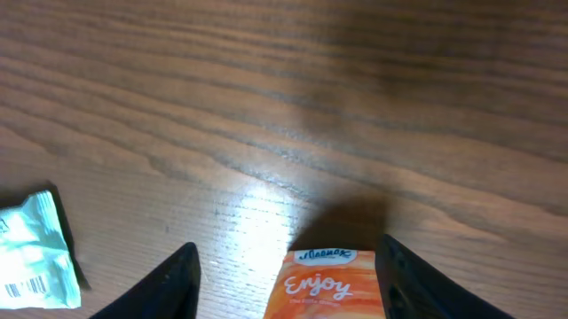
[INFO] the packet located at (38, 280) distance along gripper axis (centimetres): 7.0
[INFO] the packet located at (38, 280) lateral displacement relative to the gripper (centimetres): 16.7 to the left
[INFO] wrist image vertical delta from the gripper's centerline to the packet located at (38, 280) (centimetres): 8.7 down
